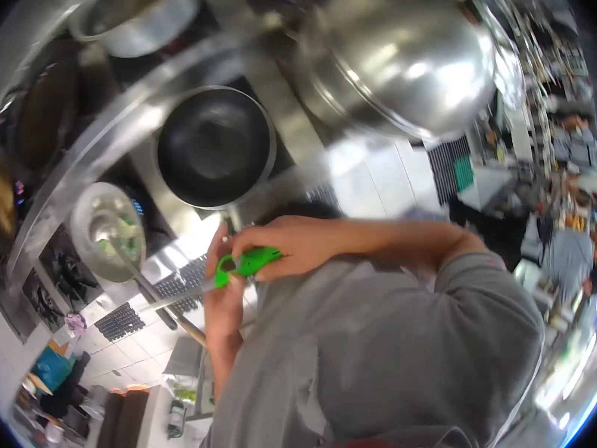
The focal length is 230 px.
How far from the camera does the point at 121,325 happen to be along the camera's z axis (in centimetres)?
143.8

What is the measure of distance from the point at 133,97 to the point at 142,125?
0.11 meters

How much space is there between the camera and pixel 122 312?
1.44m

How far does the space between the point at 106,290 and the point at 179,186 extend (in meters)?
0.54

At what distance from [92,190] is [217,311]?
0.56 metres

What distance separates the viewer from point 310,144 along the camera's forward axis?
0.60 metres

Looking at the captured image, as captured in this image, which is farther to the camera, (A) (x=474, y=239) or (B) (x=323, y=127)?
(B) (x=323, y=127)

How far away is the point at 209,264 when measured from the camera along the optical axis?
1.066 ft

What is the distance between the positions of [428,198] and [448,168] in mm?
380

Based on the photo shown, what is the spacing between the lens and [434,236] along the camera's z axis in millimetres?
310

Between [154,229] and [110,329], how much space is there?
183.3 centimetres

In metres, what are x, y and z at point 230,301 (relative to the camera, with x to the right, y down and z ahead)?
(-0.092, 0.106, 0.291)

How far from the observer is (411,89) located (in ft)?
1.06

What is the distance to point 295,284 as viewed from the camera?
1.165ft

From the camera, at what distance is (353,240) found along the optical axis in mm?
338

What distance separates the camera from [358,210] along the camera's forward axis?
173.5 cm

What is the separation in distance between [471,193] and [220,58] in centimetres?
233.2

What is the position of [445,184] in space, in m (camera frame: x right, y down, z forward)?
(1.341, -0.357, 1.753)

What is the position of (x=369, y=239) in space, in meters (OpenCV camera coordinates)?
(0.107, 0.024, 0.334)
